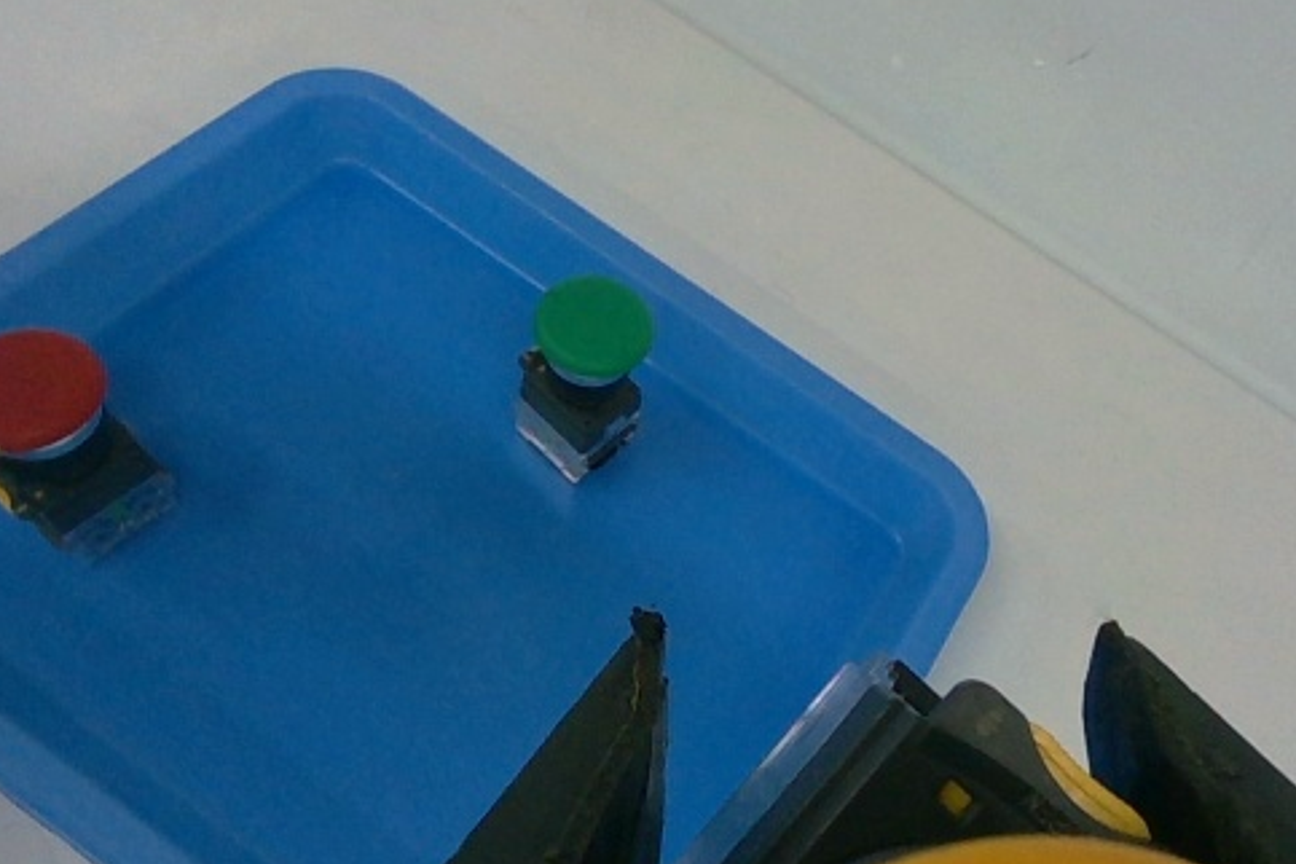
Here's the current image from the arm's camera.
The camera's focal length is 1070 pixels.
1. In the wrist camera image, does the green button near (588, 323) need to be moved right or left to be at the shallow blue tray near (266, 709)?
left
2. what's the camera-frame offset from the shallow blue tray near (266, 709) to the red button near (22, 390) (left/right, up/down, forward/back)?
4.5 centimetres to the left / 9.5 centimetres up / 4.0 centimetres back
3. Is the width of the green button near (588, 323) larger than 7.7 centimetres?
no
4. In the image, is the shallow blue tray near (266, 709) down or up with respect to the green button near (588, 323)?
down
